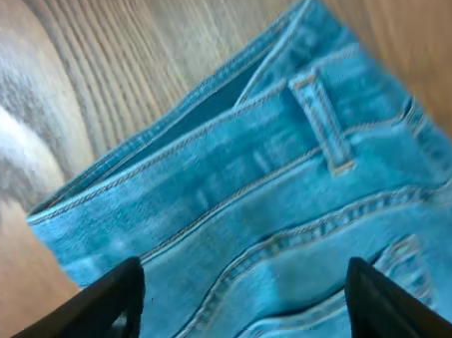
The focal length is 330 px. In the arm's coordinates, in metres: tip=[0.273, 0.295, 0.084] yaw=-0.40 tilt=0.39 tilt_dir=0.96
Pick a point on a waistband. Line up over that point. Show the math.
Waistband: at (208, 169)
Where the gripper would land: (232, 203)
Gap right in the picture ≈ -0.014 m
Gap up in the picture ≈ 0.021 m
Picture right, in the arm's axes = (cos(yaw), sin(yaw)) = (cos(-0.40), sin(-0.40)) = (0.921, -0.389)
Picture up, in the arm's axes = (-sin(yaw), cos(yaw)) = (0.389, 0.921)
Move = gap right * picture right + gap up * picture up = -0.014 * (0.921, -0.389) + 0.021 * (0.389, 0.921) = (-0.005, 0.025) m
Goal = tip + move = (0.273, 0.295) + (-0.005, 0.025) = (0.268, 0.320) m
Distance to move = sqrt((-0.005)^2 + 0.025^2) = 0.025 m
Lined up before the move (within 0.02 m)? 0.025 >= 0.02, so no
